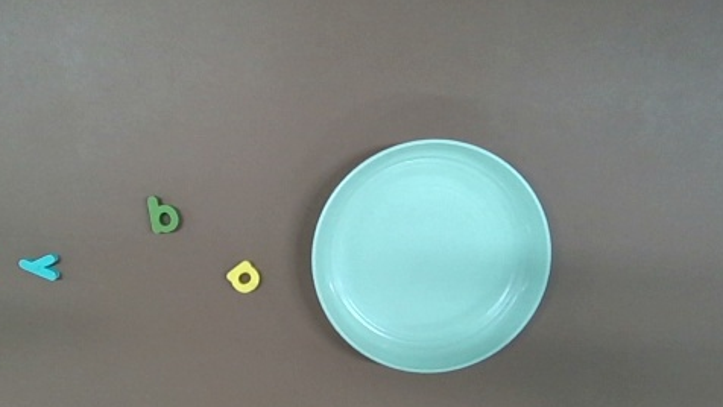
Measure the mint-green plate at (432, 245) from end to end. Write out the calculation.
True span ≈ 19.8 cm
Endpoints: (313, 255), (550, 255)
Apparent span = 550 − 313 = 237 px
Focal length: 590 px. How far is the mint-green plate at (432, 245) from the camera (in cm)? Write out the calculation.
Distance from the camera = focal length × true span ÷ apparent span = 590 × 19.8 ÷ 237 = 49.3 cm
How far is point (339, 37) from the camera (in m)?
0.484
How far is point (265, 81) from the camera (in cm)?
49.2
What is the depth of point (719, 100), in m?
0.482
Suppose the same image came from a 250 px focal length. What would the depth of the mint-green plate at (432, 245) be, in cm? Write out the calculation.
Distance from the camera = focal length × true span ÷ apparent span = 250 × 19.8 ÷ 237 = 20.9 cm
